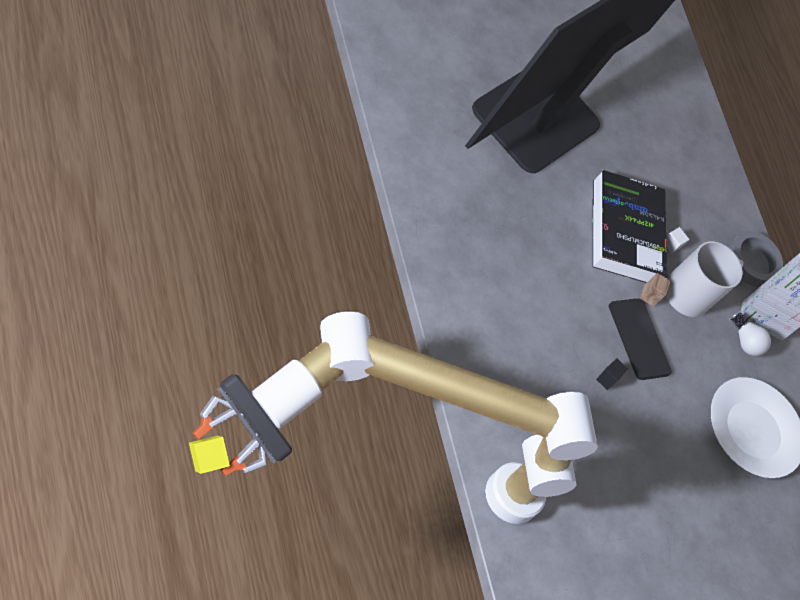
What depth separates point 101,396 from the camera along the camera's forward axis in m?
3.164

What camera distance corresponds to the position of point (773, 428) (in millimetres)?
2846

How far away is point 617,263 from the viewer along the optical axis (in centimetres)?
285.4

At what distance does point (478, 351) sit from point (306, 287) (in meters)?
0.855

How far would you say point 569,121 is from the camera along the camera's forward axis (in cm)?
299.7

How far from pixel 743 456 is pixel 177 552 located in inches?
41.33

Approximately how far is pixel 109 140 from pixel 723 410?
1415 mm

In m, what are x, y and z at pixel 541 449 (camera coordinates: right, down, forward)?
(0.205, 0.217, 2.404)

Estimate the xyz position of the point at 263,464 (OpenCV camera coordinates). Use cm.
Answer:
(-18.8, 22.6, 228.2)

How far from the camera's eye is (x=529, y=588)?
2509 mm

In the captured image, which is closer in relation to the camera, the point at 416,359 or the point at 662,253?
the point at 416,359

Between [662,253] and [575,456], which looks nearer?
[575,456]

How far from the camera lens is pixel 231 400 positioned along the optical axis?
2.276 metres

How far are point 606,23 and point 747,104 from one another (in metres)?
1.673

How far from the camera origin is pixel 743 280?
2.989 m

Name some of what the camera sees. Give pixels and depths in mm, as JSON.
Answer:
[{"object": "book", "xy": [629, 227], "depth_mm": 2895}, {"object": "block", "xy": [612, 374], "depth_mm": 2721}]

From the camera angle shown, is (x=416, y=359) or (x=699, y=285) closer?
(x=416, y=359)

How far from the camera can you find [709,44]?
14.209 feet
